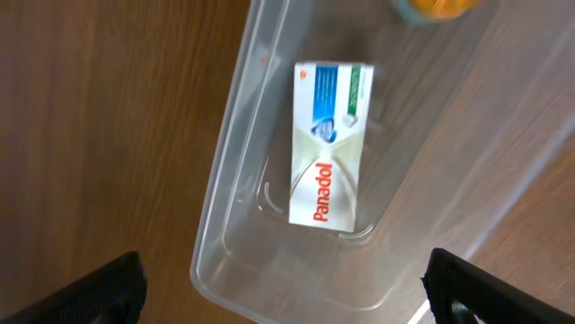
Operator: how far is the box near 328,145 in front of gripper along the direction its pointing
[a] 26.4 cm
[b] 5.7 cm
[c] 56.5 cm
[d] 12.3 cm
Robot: [d]
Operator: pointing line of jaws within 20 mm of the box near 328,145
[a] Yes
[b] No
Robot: [b]
